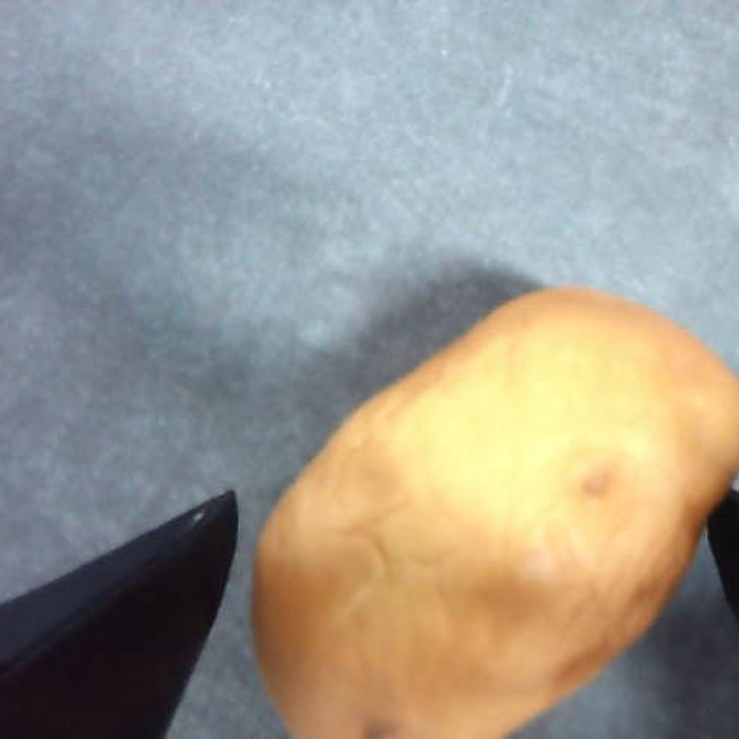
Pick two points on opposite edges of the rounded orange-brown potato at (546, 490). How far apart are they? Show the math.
Actual size ≈ 9.3 cm
Opposite edges: (268, 691), (723, 364)
Apparent size = √((723 − 268)² + (691 − 364)²) = 560 px
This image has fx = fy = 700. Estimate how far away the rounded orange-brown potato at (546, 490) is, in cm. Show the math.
Depth = focal length × actual size / apparent size = 700 × 9.3 / 560 = 11.6 cm
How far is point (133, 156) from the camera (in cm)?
16.9
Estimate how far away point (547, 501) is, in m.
0.106
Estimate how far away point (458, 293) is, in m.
0.165
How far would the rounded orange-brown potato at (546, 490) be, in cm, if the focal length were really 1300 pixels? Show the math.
Depth = focal length × actual size / apparent size = 1300 × 9.3 / 560 = 21.6 cm
